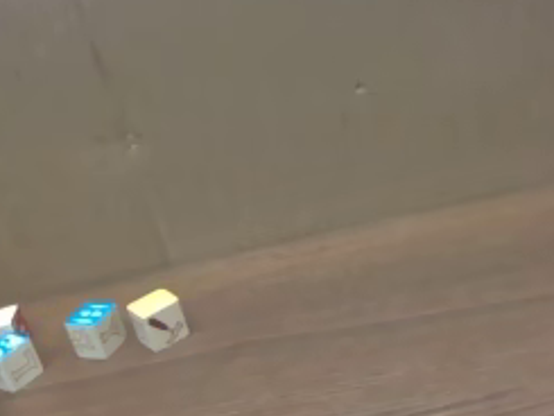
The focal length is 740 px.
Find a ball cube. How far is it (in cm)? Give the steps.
Position in the image: (93, 324)
Edge pixels: (85, 303), (106, 355)
Apparent span = sqrt((106 - 85)**2 + (355 - 303)**2) = 56 px
True span ~ 4.2 cm
Depth = focal length * true span / apparent span = 740 * 4.2 / 56 = 55.5 cm
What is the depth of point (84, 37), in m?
0.58
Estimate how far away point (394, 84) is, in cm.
57.1
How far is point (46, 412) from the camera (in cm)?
49.5
